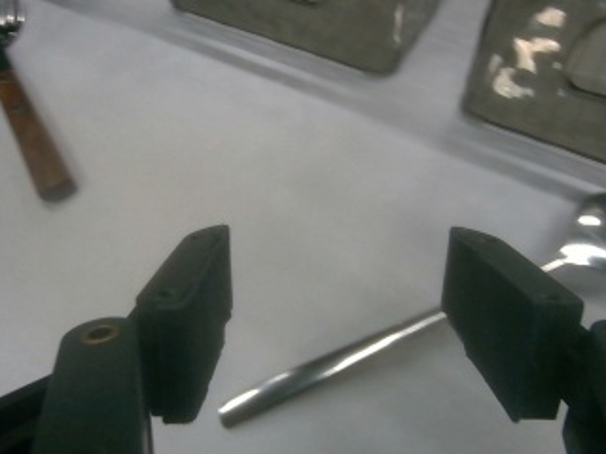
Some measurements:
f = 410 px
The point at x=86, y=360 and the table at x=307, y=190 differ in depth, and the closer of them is the point at x=86, y=360.
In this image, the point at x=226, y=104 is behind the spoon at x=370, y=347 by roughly 62 mm.
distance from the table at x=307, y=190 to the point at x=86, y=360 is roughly 132 mm
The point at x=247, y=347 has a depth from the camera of 153 mm.
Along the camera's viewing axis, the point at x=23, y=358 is 159 mm out.
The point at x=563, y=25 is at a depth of 136 mm.
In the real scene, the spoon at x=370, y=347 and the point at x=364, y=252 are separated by 38 mm, point to point.
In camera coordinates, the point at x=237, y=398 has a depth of 145 mm.
